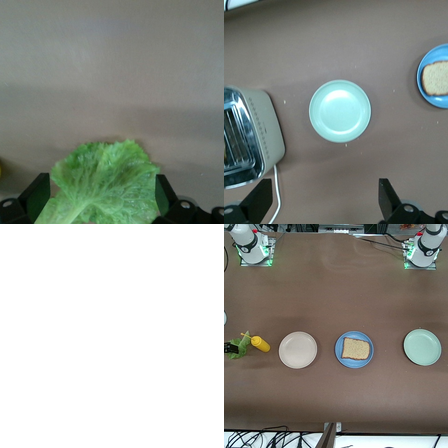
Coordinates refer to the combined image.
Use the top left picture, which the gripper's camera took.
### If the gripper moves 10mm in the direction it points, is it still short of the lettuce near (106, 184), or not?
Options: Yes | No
Yes

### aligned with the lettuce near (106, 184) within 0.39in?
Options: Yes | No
No

